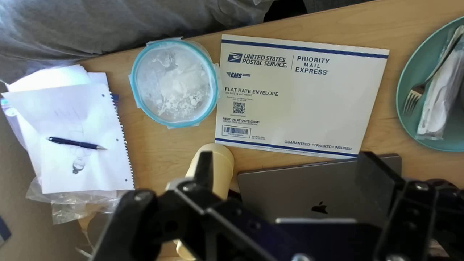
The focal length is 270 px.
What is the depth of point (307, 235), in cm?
9.0
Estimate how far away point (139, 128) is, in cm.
60.3
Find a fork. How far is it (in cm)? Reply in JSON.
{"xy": [417, 94], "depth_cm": 50.5}
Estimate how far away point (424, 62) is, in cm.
48.7
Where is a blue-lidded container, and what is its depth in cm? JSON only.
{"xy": [174, 83], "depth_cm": 48.2}
